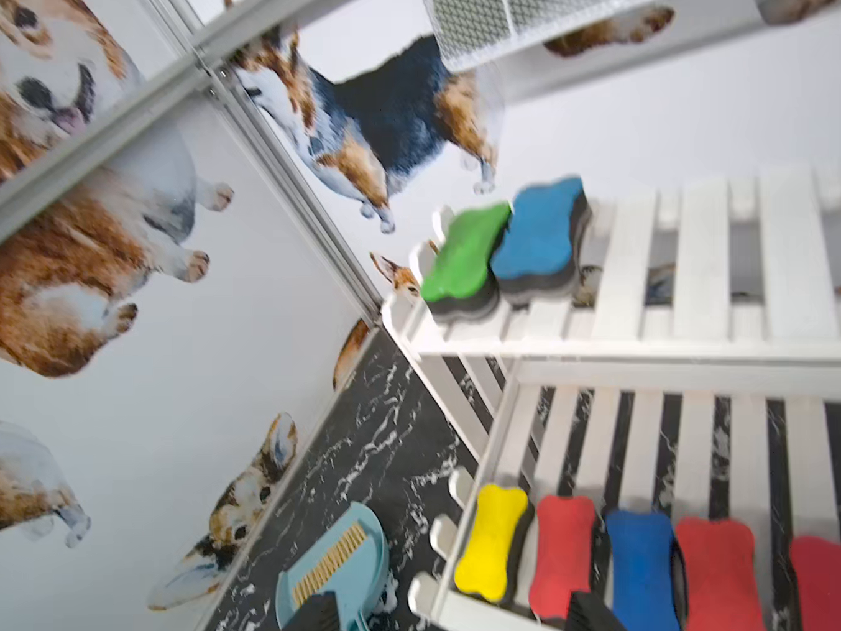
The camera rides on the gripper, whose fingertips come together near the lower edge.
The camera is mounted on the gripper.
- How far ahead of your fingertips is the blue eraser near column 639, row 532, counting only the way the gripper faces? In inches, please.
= 4.7
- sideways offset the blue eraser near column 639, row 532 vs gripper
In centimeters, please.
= 10.8 right
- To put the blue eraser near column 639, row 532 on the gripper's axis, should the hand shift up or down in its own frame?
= down
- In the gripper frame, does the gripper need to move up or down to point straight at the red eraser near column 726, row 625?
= down
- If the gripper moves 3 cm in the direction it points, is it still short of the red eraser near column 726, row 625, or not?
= yes
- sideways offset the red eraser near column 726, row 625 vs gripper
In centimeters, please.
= 13.5 right
